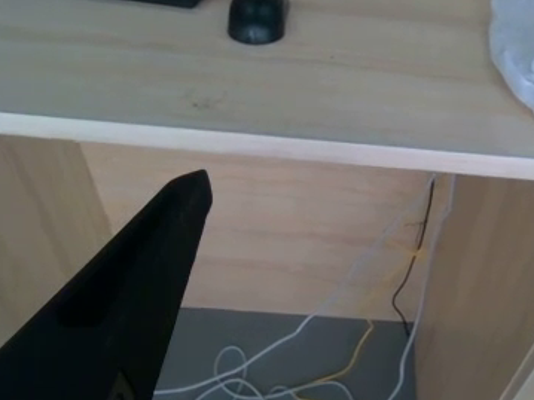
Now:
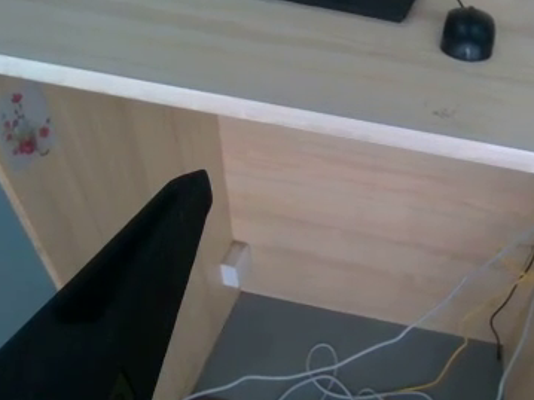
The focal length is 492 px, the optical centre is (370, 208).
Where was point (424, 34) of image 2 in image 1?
[215, 19]
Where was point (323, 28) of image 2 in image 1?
[97, 21]
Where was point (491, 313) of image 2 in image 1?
[392, 292]
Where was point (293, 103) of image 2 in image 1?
[26, 108]
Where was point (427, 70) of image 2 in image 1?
[204, 58]
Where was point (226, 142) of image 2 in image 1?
[83, 149]
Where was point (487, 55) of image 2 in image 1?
[278, 36]
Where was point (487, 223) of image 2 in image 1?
[371, 206]
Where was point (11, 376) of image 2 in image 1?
on the gripper
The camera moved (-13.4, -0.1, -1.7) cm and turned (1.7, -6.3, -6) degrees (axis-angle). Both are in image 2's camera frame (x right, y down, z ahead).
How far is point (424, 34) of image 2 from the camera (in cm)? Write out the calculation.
Match in image 1: (215, 19)
Lens distortion: small
Corrected for the turn = (215, 19) rotated by (-1.7, 6.3, 6) degrees = (293, 28)
Parallax in x = 293 - 424 = -131 px
Pixels from centre = 293 - 370 = -77 px
Depth = (focal length · move right - pixels from centre · move ahead) / parallax = (492 · (-13.4) - (-77) · (-1.7)) / (-131) = (-6592.8 - 130.9) / (-131) = -6723.7 / (-131) = 51.3 cm
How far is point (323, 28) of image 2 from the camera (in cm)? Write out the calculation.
Match in image 1: (97, 21)
Lens distortion: small
Corrected for the turn = (97, 21) rotated by (-1.7, 6.3, 6) degrees = (185, 23)
Parallax in x = 185 - 323 = -138 px
Pixels from centre = 185 - 370 = -185 px
Depth = (focal length · move right - pixels from centre · move ahead) / parallax = (492 · (-13.4) - (-185) · (-1.7)) / (-138) = (-6592.8 - 314.5) / (-138) = -6907.3 / (-138) = 50.1 cm
